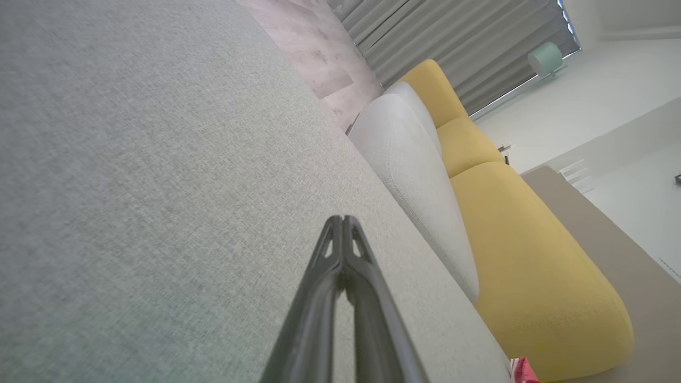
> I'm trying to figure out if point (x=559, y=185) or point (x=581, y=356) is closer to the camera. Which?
point (x=581, y=356)
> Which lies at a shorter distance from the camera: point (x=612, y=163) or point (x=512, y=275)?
point (x=512, y=275)
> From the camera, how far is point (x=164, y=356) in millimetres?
106
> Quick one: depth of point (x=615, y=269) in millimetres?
933
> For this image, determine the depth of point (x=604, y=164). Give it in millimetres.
1600
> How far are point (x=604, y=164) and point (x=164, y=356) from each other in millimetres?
2343
